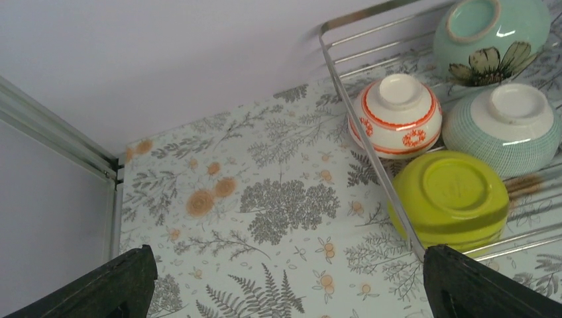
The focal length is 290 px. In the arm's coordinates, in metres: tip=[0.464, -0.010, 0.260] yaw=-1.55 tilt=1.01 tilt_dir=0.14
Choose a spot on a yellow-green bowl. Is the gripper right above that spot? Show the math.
Yellow-green bowl: pixel (451, 191)
Where the gripper would land: (331, 313)
Gap right in the image ≈ 0.123 m
Gap up in the image ≈ 0.093 m
Image right, in the arm's axes = (cos(yaw), sin(yaw)) = (cos(-1.55), sin(-1.55)) = (0.021, -1.000)
Image up, in the arm's axes = (-sin(yaw), cos(yaw)) = (1.000, 0.021)
Move = gap right · image right + gap up · image up = 0.123 · (0.021, -1.000) + 0.093 · (1.000, 0.021) = (0.096, -0.121) m
New position = tip + move = (0.464, -0.010) + (0.096, -0.121) = (0.560, -0.131) m
Distance to move = √(0.096² + (-0.121)²) = 0.154 m
Lined up (within 0.02 m)? 0.154 ≥ 0.02, so no
